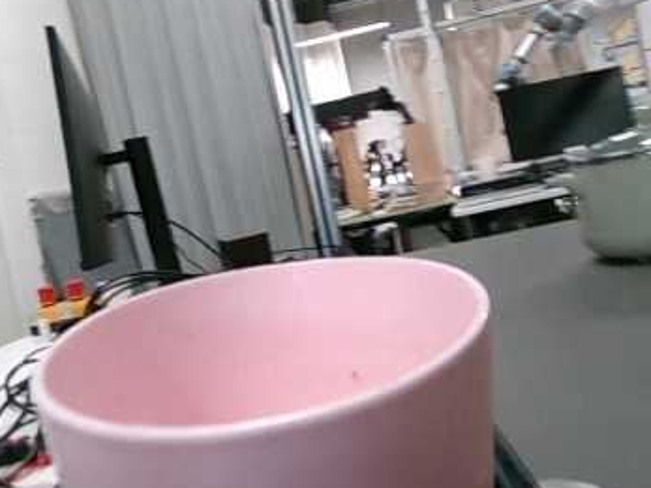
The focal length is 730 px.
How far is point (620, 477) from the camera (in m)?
0.39
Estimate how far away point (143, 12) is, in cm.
283.7
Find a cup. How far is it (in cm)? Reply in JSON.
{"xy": [269, 447], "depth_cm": 8.1}
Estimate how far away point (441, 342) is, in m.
0.13
